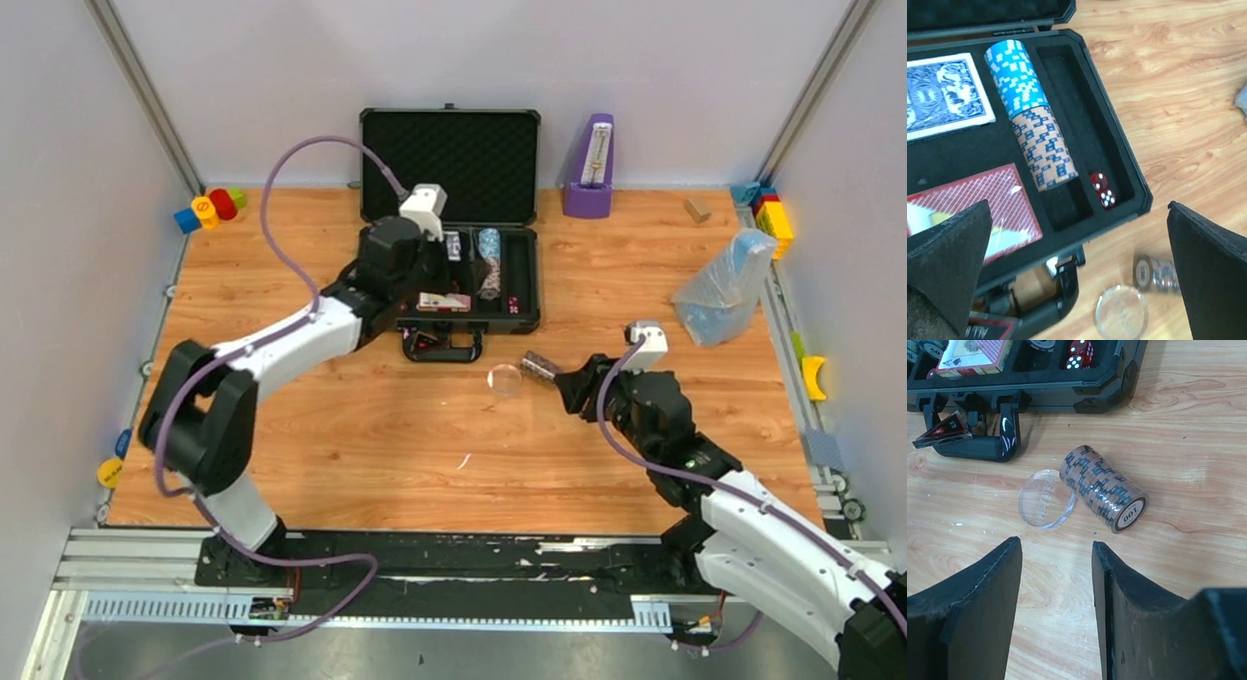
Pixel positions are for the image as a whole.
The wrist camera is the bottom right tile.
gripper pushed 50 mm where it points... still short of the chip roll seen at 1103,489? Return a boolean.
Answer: True
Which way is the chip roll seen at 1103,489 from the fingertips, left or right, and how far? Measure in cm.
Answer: 3.2 cm right
